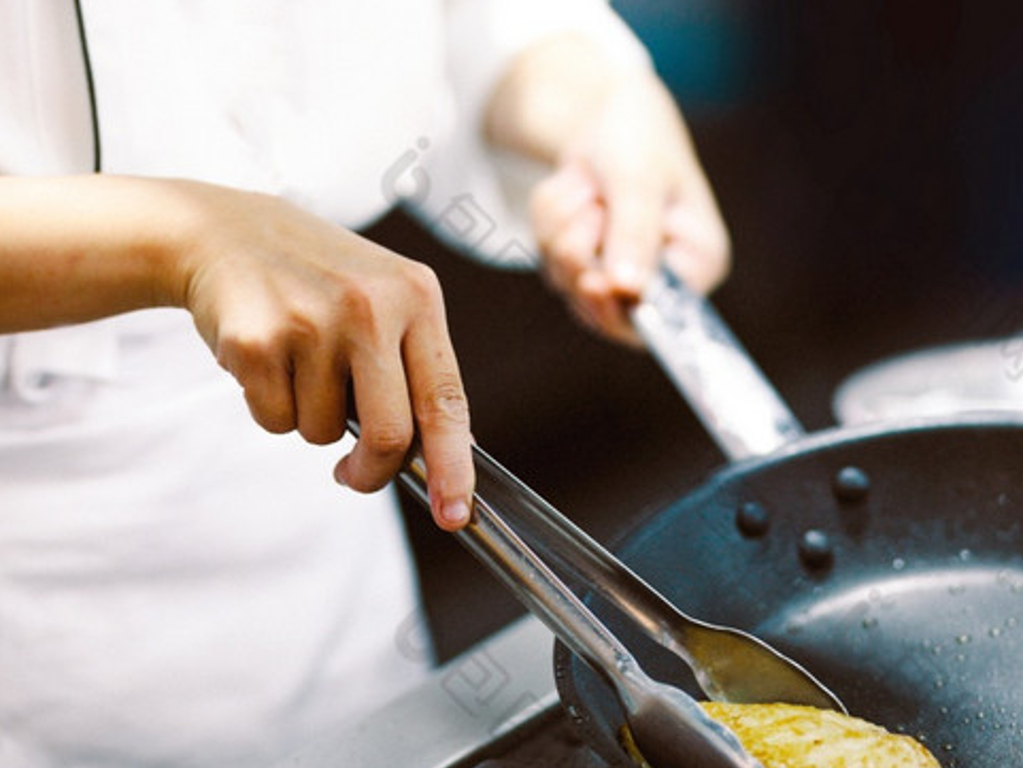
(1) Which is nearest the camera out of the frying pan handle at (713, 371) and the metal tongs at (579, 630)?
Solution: the metal tongs
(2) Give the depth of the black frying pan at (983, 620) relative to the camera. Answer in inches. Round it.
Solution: 29in
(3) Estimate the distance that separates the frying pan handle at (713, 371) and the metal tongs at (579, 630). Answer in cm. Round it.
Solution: 19cm
